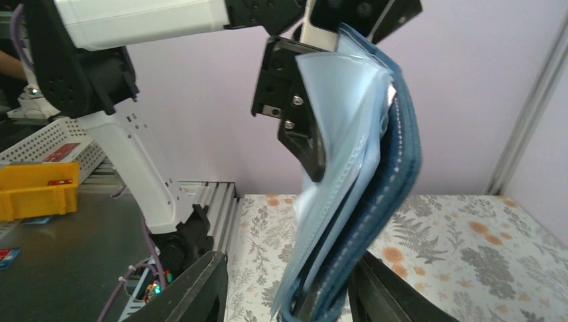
What's the range from the camera to the point at (456, 57)? Use a full sentence.
=> The photo places the point at (456, 57) at a depth of 62 cm.
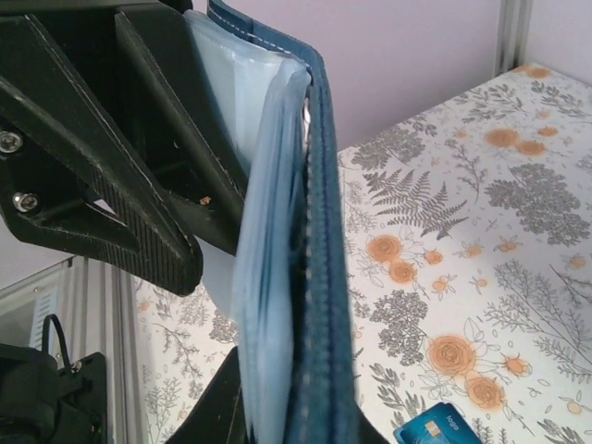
What's the range from the camera to the point at (435, 256)? Use a full sentence.
=> The photo places the point at (435, 256) at a depth of 46 cm.
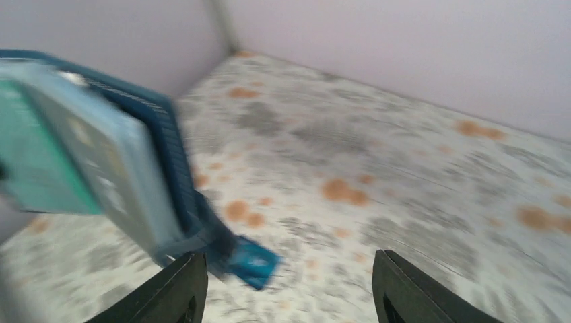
What's the range from the camera to the point at (230, 299)? Use a full sentence.
=> The photo places the point at (230, 299) at a depth of 41 cm.
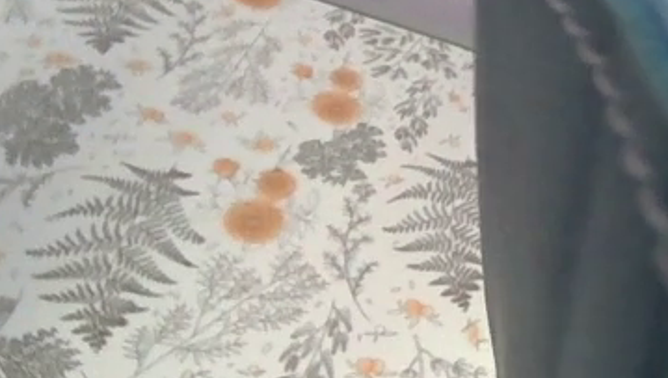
What's the range from the camera to the point at (108, 127)? Use a full sentence.
=> The photo places the point at (108, 127) at a depth of 65 cm.
